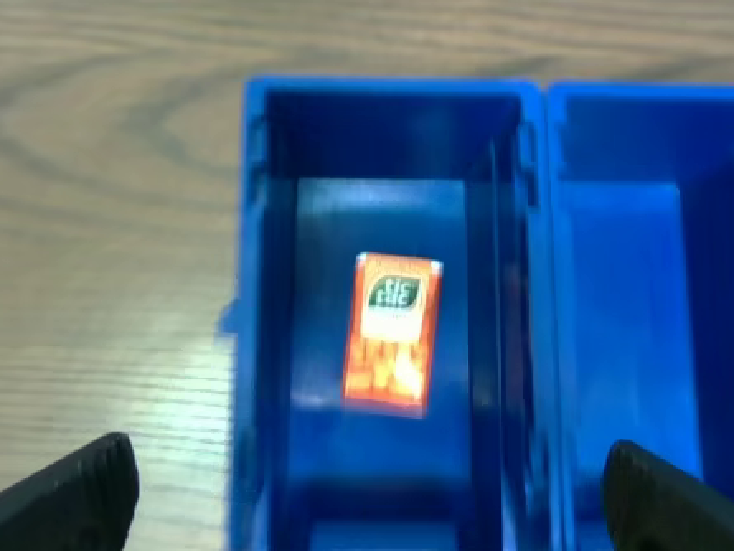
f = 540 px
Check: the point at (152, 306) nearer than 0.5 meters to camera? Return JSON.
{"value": true}
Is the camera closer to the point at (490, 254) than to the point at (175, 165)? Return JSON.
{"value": true}
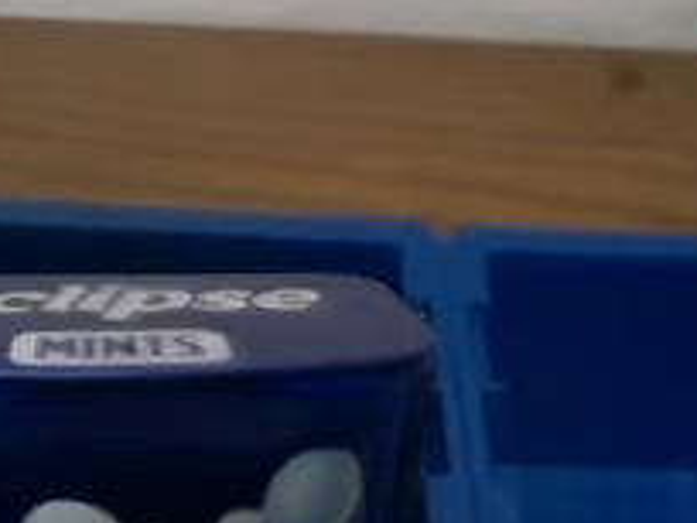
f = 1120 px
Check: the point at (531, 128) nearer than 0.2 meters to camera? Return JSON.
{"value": false}
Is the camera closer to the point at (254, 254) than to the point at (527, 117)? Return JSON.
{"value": true}
